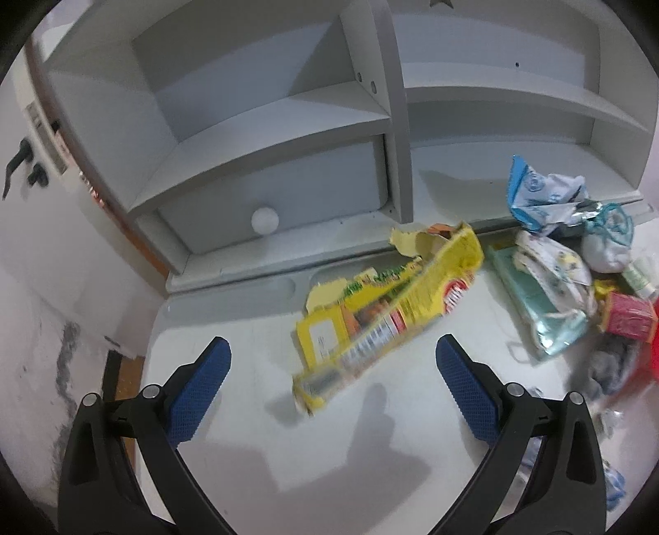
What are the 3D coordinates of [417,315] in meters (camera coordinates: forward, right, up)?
(0.123, 0.045, -0.025)

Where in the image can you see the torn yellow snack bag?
(387, 304)

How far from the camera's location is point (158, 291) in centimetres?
46.2

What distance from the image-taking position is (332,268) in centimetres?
21.5

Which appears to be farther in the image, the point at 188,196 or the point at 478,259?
the point at 188,196

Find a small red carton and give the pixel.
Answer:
(628,317)

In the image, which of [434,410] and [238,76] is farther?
[238,76]

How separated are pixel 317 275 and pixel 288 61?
23.8cm

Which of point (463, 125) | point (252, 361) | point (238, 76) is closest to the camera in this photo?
point (252, 361)

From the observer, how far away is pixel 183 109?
0.758ft

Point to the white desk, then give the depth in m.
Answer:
[231,444], 0.137 m

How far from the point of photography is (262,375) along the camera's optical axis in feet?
0.55

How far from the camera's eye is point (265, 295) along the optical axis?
0.697 feet

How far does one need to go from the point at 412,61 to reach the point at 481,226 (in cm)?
20.8

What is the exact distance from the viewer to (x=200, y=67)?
19.5 cm

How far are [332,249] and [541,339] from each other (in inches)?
7.34

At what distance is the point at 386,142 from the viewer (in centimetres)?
16.9

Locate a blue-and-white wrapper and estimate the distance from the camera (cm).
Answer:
(540, 197), 14.9 cm

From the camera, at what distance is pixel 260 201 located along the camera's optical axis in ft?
0.70

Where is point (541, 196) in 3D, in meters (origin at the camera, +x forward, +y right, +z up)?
(0.148, 0.174, 0.058)

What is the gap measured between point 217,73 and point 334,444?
0.37 m

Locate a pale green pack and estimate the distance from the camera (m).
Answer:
[543,312], 0.125 m
